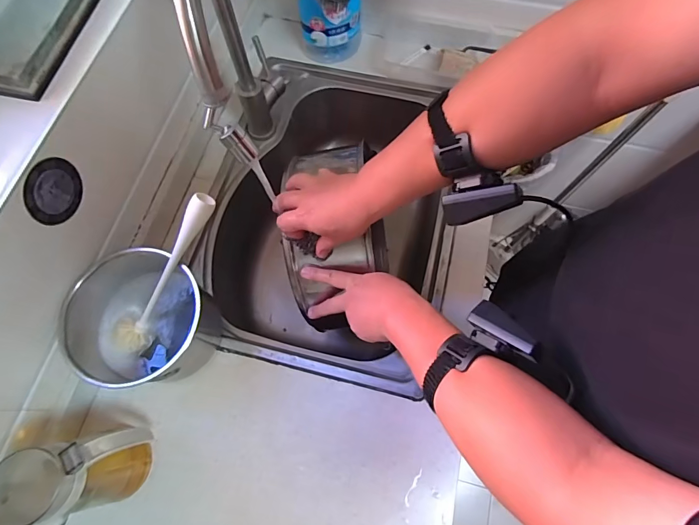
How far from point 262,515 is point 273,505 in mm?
18

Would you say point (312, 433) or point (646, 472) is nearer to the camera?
point (646, 472)

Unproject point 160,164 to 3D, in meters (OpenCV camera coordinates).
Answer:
(-0.318, -0.165, 0.653)

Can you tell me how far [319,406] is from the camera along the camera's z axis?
0.571 metres

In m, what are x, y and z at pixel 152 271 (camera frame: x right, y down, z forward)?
(-0.290, 0.014, 0.569)

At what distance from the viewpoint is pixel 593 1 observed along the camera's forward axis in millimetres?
266

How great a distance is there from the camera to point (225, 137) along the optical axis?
16.15 inches

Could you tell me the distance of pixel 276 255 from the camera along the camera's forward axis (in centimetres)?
83.9

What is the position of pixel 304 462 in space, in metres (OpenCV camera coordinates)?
(-0.062, 0.277, 0.537)

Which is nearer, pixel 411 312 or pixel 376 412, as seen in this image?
pixel 411 312

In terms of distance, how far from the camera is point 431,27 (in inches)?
30.96

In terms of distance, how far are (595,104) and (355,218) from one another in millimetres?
239

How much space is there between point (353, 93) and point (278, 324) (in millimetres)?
496

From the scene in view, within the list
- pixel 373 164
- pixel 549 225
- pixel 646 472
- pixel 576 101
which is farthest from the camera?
pixel 549 225

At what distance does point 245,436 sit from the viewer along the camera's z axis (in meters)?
0.552

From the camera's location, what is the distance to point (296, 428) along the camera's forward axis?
22.03 inches

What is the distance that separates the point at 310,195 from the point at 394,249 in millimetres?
546

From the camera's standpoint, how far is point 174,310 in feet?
1.821

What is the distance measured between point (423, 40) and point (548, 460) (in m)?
0.815

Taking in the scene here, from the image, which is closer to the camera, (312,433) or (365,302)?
(365,302)

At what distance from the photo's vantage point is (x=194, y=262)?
0.636 metres

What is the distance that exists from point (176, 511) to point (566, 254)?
1.936 feet

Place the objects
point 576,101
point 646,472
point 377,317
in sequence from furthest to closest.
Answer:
point 377,317 > point 576,101 > point 646,472
